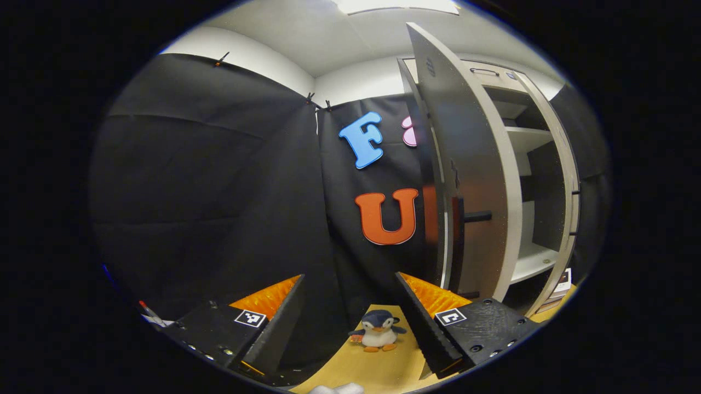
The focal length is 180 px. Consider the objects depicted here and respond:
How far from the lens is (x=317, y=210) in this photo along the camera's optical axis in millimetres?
929

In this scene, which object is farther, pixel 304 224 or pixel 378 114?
pixel 378 114

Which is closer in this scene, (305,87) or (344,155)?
(344,155)

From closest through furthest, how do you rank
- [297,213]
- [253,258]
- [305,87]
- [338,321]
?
[253,258] → [297,213] → [338,321] → [305,87]

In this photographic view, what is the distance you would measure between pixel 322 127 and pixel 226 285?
3.603 ft

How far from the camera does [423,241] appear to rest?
888 millimetres

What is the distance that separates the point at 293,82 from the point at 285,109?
1.037 m

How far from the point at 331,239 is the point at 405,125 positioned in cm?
89.5

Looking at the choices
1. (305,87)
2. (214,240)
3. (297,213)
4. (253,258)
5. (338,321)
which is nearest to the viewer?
(214,240)

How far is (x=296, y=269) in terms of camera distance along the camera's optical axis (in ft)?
2.362

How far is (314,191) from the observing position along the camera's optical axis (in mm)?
924

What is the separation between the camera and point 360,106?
39.13 inches

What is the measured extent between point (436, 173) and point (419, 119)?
173mm

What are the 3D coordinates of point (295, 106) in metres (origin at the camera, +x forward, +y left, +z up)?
(0.809, 0.300, 0.584)

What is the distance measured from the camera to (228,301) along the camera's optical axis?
1.289 feet

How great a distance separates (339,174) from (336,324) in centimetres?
112.5

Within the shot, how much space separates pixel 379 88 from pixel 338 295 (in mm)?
1940

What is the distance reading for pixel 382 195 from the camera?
3.178 ft

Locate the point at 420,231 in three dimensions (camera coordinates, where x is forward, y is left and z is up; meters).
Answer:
(0.892, -0.388, -0.202)

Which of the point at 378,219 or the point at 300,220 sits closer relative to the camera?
the point at 300,220

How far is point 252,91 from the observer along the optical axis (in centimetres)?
54.2

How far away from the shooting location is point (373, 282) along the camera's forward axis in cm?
97.5

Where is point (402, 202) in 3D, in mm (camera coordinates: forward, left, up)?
(926, -291, -18)
